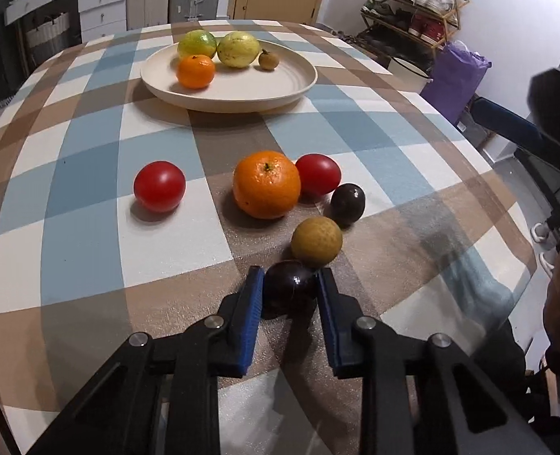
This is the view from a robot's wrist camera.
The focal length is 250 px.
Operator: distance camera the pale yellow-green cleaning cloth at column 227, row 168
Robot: Pale yellow-green cleaning cloth not visible.
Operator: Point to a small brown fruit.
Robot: column 267, row 59
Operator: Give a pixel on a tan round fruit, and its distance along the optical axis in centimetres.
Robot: column 317, row 242, 13.3 cm
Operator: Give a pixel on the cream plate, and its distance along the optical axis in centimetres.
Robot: column 256, row 90, 24.5 cm
